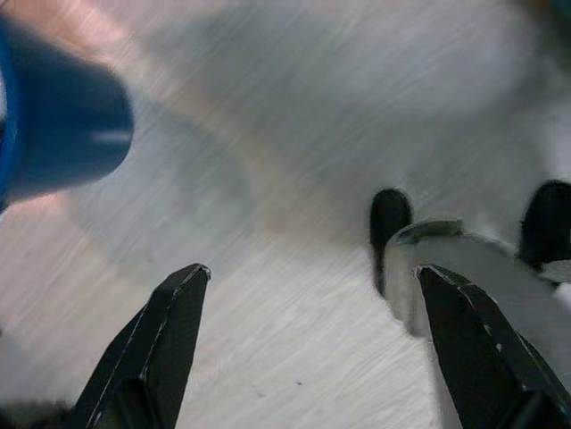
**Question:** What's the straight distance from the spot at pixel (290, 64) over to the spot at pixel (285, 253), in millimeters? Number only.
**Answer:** 318

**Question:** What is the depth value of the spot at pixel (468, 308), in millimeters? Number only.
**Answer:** 86

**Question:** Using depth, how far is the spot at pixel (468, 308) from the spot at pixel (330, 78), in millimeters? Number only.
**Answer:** 556

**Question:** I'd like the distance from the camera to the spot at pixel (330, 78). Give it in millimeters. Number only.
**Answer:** 585

